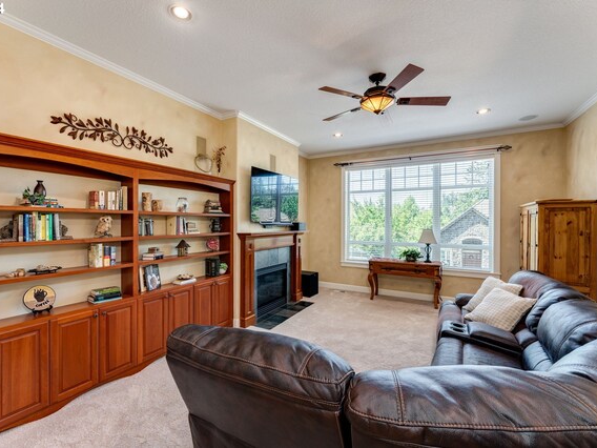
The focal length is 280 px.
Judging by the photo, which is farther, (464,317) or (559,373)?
(464,317)

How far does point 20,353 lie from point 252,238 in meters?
2.59

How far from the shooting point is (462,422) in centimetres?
60

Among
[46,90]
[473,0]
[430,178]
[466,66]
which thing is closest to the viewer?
[473,0]

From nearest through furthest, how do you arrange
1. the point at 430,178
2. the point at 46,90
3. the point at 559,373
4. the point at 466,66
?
the point at 559,373 → the point at 46,90 → the point at 466,66 → the point at 430,178

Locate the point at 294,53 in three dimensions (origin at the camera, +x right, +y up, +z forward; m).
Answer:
(-0.04, 1.54, 2.52)

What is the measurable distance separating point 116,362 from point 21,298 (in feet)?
3.05

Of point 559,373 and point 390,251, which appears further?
point 390,251

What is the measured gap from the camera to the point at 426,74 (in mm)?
2879

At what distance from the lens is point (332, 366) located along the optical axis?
31.0 inches

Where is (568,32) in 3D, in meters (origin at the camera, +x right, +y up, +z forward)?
(2.14, 1.52, 2.26)

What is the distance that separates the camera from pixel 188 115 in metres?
3.52

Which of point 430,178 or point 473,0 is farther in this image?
point 430,178

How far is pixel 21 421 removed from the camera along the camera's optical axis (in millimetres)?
1965

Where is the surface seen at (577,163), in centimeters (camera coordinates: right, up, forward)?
(395, 85, 403)

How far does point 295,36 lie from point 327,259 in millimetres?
4637

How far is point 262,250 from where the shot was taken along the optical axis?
4337mm

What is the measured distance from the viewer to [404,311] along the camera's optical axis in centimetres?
457

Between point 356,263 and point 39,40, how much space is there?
17.9 feet

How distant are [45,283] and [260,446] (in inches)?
97.0

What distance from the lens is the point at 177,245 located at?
3.40 meters

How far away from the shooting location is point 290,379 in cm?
77

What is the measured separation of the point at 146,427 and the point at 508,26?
13.2 feet
